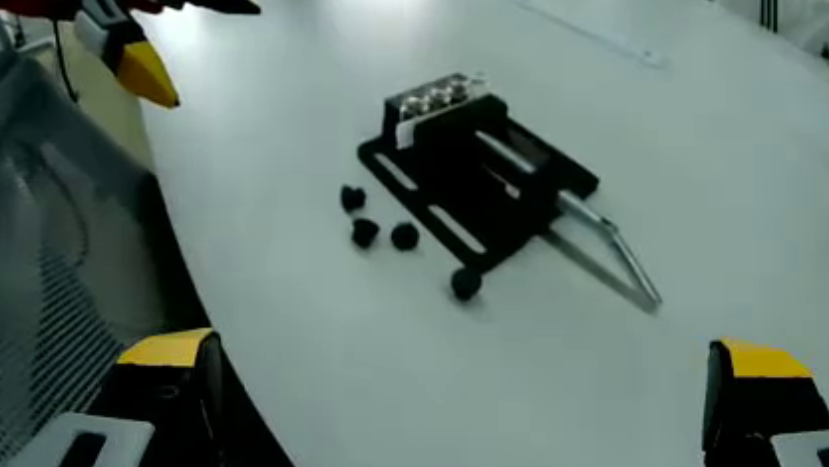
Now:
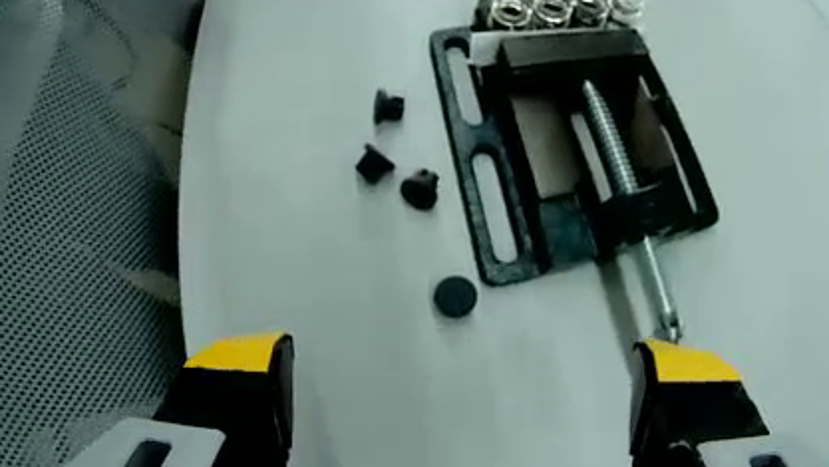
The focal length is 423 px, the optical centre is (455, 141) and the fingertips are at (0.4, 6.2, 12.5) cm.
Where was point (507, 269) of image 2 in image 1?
[485, 258]
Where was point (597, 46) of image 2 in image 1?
[473, 109]
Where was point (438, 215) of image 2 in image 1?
[422, 246]
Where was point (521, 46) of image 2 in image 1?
[428, 125]
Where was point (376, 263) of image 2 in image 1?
[395, 289]
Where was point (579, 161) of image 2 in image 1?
[494, 179]
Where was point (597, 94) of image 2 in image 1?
[487, 134]
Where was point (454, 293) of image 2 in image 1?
[461, 277]
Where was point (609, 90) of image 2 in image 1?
[492, 131]
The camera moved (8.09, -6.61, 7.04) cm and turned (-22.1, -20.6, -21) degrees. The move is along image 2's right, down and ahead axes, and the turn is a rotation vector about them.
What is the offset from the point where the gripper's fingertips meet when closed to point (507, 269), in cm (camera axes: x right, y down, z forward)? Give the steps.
Match in image 1: (485, 258)
Lens distortion: small
Without the rotation = (485, 258) rotated by (22.1, 20.6, 21) degrees = (626, 129)
Disparity in y = 129 - 269 = -140 px
Pixels from centre = 129 - 141 = -12 px
Depth = (focal length * move down - pixels from centre * move ahead) / disparity = (423 * (-6.61) - (-12) * 7.04) / (-140) = (-2796.03 - (-84.48)) / (-140) = -2711.55 / (-140) = 19.4 cm
Right of the camera ≈ 2.5 cm
Down from the camera ≈ 6.1 cm
From the fingertips = (right, down, depth) - fingertips = (2.5, 6.1, 19.4) - (0.4, 6.2, 12.5) = (2.1, -0.1, 6.9) cm
Would closing now pinch that exact spot? no
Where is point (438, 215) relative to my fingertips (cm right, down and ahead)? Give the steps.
Match in image 1: (422, 246)
Lens distortion: small
Without the rotation = (422, 246) rotated by (22.1, 20.6, 21) degrees = (569, 92)
Disparity in x = 569 - 438 = 131 px
Pixels from centre = 569 - 455 = 114 px
Depth = (focal length * move right - pixels from centre * move ahead) / disparity = (423 * 8.09 - 114 * 7.04) / 131 = (3422.07 - 802.56) / 131 = 2619.51 / 131 = 20.0 cm
Right of the camera = (x - centre x) * depth / focal length = (438 - 455) * 20.0 / 423 = -0.8 cm
Down from the camera = (y - centre y) * depth / focal length = (215 - 141) * 20.0 / 423 = 3.5 cm
From the fingertips = (right, down, depth) - fingertips = (-0.8, 3.5, 20.0) - (0.4, 6.2, 12.5) = (-1.2, -2.7, 7.5) cm
Would closing now pinch that exact spot? no
